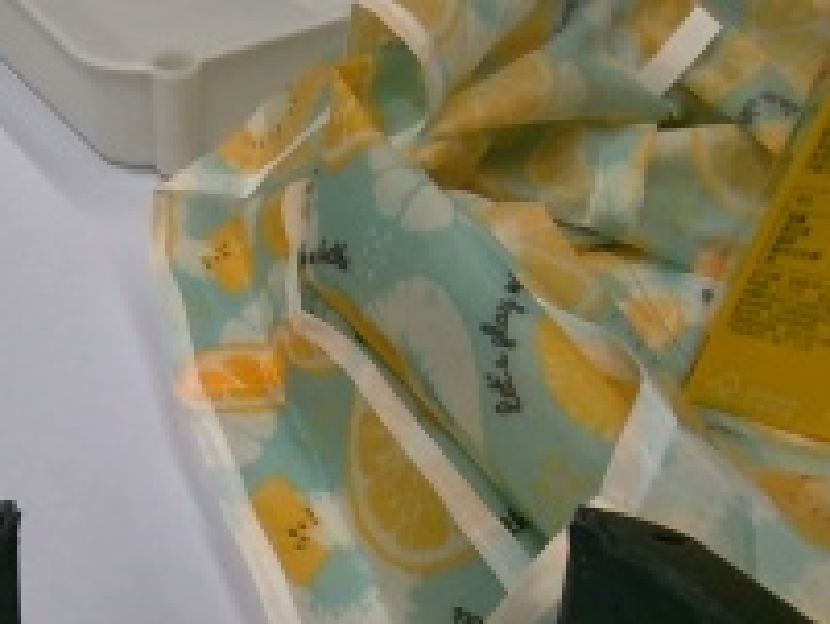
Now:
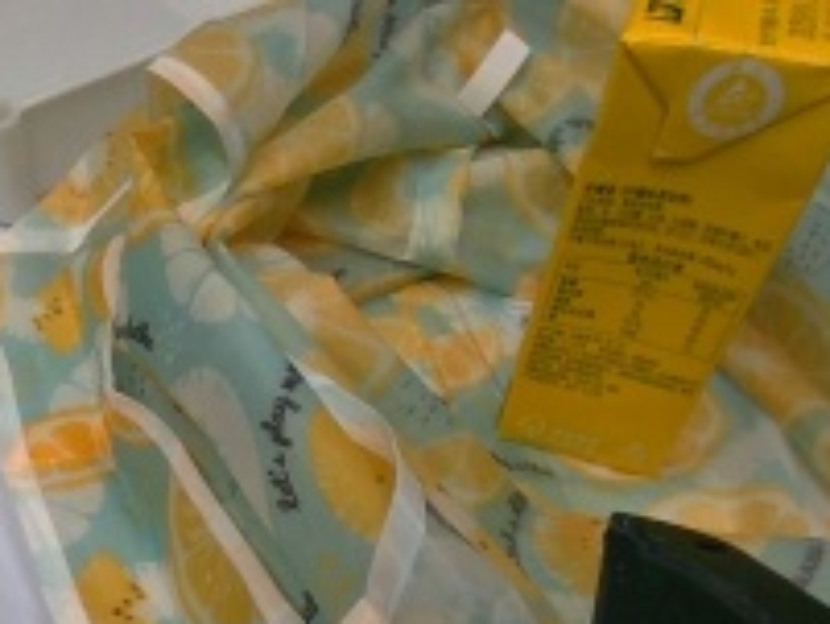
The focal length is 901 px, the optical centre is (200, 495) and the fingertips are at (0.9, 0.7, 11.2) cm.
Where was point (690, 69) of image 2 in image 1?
out of view
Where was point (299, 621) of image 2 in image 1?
[506, 535]
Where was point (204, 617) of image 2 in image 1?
[386, 542]
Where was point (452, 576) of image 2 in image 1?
[707, 471]
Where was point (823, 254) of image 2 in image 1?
out of view
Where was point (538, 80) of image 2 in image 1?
[730, 56]
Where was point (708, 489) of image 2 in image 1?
out of view
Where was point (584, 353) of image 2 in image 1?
[799, 301]
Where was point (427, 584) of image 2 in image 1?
[678, 479]
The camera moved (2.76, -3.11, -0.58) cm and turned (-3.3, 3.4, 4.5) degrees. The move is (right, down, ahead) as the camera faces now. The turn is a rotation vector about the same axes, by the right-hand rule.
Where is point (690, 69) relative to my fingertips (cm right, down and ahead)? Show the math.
Same point in image 1: out of view, so can't triangulate
Depth by eye ≈ 15.5 cm
Right of the camera = (x - centre x) × depth / focal length = (690 - 200) × 15.5 / 901 = 8.4 cm
Down from the camera = (y - centre y) × depth / focal length = (69 - 495) × 15.5 / 901 = -7.3 cm
Offset = (right, down, depth) - fingertips = (8.4, -7.3, 15.5) - (0.9, 0.7, 11.2) = (7.5, -8.0, 4.3) cm
Between the fingers? no
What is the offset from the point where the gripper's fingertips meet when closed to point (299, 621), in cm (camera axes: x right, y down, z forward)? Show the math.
Same point in image 1: (506, 535)
Lens distortion: small
Without the rotation = (506, 535) rotated by (3.3, -3.4, -4.5) degrees = (448, 461)
Disparity in y = 461 - 621 = -160 px
Pixels from centre = 461 - 495 = -34 px
Depth = (focal length × move down - pixels from centre × move ahead) / disparity = (901 × (-3.11) - (-34) × (-0.58)) / (-160) = (-2802.11 - 19.72) / (-160) = -2821.83 / (-160) = 17.6 cm
Right of the camera = (x - centre x) × depth / focal length = (299 - 200) × 17.6 / 901 = 1.9 cm
Down from the camera = (y - centre y) × depth / focal length = (621 - 495) × 17.6 / 901 = 2.5 cm
Offset = (right, down, depth) - fingertips = (1.9, 2.5, 17.6) - (0.9, 0.7, 11.2) = (1.0, 1.8, 6.4) cm
Between the fingers? no
